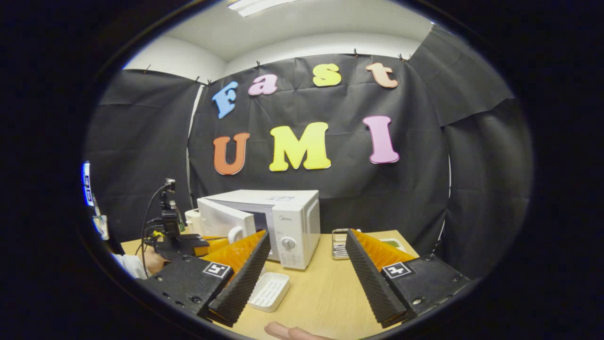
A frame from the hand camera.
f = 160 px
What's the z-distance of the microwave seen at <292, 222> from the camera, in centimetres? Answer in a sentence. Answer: The microwave seen at <292, 222> appears at a camera distance of 38.4 cm.
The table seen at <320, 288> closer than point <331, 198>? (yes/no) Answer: Yes
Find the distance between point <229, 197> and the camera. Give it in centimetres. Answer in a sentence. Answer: In camera coordinates, point <229, 197> has a depth of 53.7 cm.
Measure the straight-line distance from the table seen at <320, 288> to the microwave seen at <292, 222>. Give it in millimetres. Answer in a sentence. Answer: The segment joining the table seen at <320, 288> and the microwave seen at <292, 222> has a length of 236 mm.
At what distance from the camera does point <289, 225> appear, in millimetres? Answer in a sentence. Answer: The distance between the lens and point <289, 225> is 386 mm.
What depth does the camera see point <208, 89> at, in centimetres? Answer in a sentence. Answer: Seen from the camera, point <208, 89> lies at a depth of 104.2 cm.
